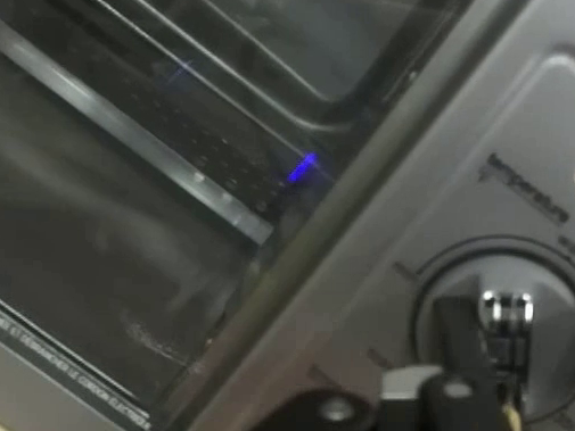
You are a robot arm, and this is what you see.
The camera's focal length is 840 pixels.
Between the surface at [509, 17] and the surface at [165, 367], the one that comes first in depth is the surface at [509, 17].
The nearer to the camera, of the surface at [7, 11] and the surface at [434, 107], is the surface at [434, 107].
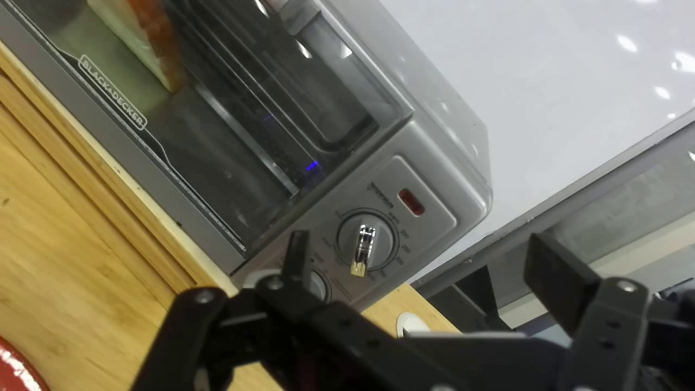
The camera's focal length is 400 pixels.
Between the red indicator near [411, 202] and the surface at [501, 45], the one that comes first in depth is the red indicator near [411, 202].
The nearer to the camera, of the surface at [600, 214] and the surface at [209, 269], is the surface at [209, 269].
